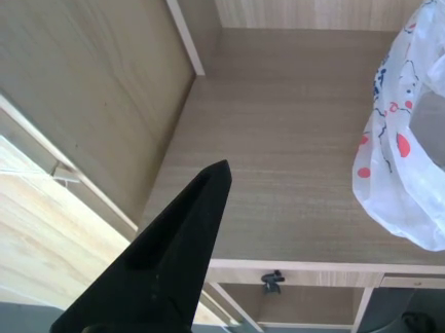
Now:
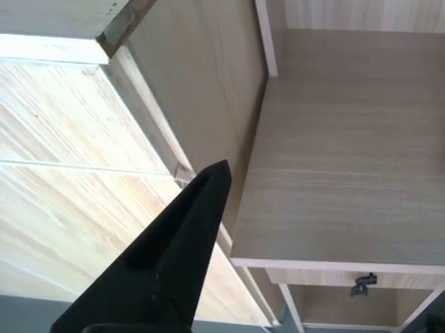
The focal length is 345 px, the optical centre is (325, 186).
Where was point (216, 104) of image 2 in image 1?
[112, 103]
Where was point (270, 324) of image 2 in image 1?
[227, 323]
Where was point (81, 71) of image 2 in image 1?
out of view
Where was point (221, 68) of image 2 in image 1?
[117, 67]
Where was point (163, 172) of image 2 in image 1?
[38, 170]
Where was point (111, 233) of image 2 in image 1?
[24, 234]
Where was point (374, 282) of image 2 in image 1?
[282, 279]
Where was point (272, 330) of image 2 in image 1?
[232, 330]
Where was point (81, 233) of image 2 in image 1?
out of view
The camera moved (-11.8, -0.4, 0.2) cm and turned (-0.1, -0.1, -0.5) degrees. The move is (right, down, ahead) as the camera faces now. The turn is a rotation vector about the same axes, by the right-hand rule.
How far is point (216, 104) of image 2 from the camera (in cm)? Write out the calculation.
Match in image 1: (112, 103)
Lens distortion: small
Without the rotation = (112, 103) rotated by (0.1, 0.1, 0.5) degrees = (113, 101)
Parallax in x = 113 - 216 = -103 px
Pixels from centre = 113 - 325 = -212 px
Depth = (focal length * move right - pixels from centre * move ahead) / parallax = (345 * (-11.8) - (-212) * 0.2) / (-103) = (-4071 - (-42.4)) / (-103) = -4028.6 / (-103) = 39.1 cm
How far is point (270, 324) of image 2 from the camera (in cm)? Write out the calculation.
Match in image 1: (227, 323)
Lens distortion: small
Without the rotation = (227, 323) rotated by (0.1, 0.1, 0.5) degrees = (227, 321)
Parallax in x = 227 - 270 = -43 px
Pixels from centre = 227 - 325 = -98 px
Depth = (focal length * move right - pixels from centre * move ahead) / parallax = (345 * (-11.8) - (-98) * 0.2) / (-43) = (-4071 - (-19.6)) / (-43) = -4051.4 / (-43) = 94.2 cm
